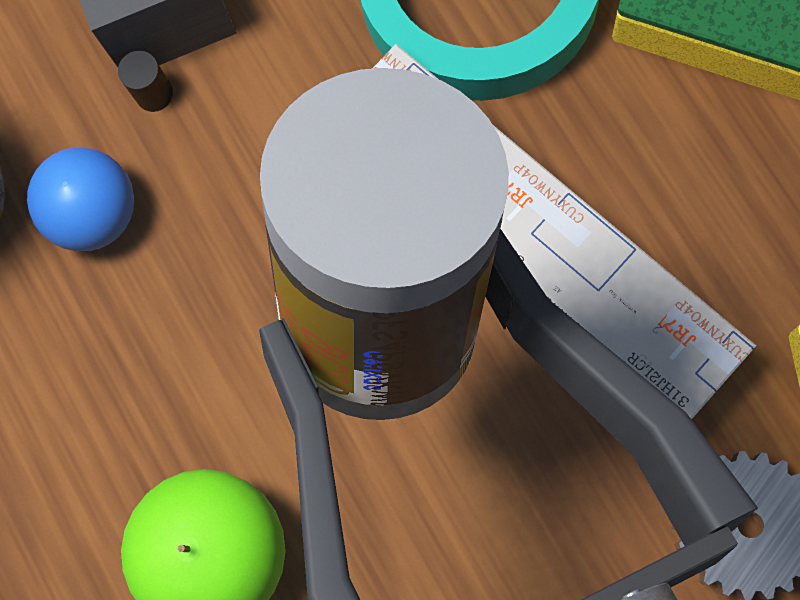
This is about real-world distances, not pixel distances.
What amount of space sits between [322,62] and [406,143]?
0.879 feet

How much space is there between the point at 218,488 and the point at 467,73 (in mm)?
196

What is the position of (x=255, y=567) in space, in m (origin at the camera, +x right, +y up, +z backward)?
(-0.053, -0.098, -0.490)

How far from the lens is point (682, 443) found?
1.164 ft

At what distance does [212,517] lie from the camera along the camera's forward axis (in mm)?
488

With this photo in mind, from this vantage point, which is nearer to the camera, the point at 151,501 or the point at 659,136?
the point at 151,501

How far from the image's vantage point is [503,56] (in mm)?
550

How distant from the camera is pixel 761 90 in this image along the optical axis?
56.5 centimetres

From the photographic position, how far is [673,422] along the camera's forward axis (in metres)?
0.357

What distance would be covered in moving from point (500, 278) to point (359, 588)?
8.03 inches

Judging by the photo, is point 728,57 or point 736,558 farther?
point 728,57

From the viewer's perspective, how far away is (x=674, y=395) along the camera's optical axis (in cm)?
50.6

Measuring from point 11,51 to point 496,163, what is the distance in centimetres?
34.1

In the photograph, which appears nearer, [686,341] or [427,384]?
[427,384]

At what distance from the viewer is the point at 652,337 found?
51.2 cm

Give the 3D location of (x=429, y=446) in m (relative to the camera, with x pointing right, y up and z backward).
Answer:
(0.012, -0.059, -0.543)

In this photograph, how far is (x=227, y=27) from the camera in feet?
1.894

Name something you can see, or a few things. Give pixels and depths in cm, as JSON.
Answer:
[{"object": "bottle", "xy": [383, 235], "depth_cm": 31.3}]
